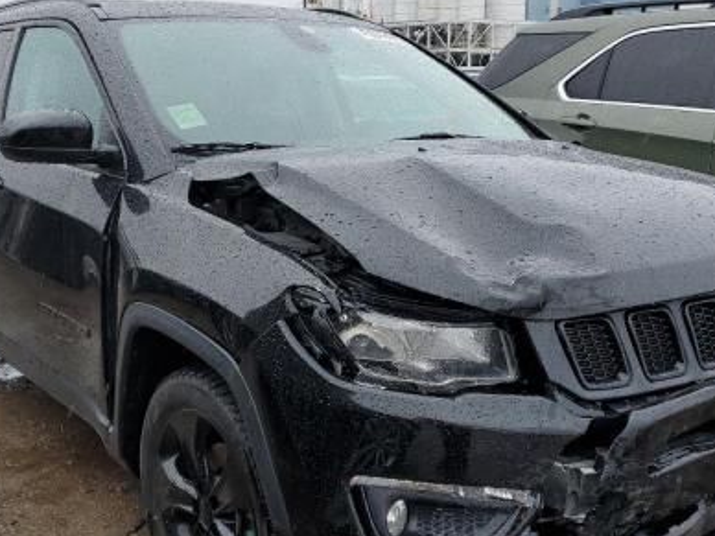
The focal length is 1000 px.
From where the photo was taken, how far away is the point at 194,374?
2.58 meters

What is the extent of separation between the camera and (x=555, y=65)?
6.14m

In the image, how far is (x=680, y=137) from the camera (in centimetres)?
534

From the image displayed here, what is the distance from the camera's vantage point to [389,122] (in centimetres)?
342

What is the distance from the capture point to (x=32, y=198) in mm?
3402

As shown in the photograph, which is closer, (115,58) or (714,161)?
(115,58)

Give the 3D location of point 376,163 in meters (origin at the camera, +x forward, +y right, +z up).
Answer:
(2.70, 0.05, 0.28)

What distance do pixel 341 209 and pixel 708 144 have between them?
3.44 m

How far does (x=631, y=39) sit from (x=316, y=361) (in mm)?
4311

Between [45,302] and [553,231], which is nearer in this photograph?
[553,231]

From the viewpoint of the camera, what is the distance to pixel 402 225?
89.4 inches

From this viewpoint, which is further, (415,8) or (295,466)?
(415,8)

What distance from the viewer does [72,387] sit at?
331cm

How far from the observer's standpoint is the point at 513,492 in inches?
79.9

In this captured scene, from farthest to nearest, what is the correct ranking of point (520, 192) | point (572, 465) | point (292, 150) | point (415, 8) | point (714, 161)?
point (415, 8) > point (714, 161) > point (292, 150) > point (520, 192) > point (572, 465)

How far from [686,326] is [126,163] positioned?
164 cm

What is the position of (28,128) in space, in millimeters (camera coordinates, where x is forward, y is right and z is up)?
(2937, -964, 410)

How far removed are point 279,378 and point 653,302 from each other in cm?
82

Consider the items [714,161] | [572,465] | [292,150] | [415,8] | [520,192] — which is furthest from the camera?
[415,8]

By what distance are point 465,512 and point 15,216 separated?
215 cm

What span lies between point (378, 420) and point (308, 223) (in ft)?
1.82

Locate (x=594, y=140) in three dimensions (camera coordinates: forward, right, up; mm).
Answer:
(5749, 1336, 715)

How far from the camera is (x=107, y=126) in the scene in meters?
3.08
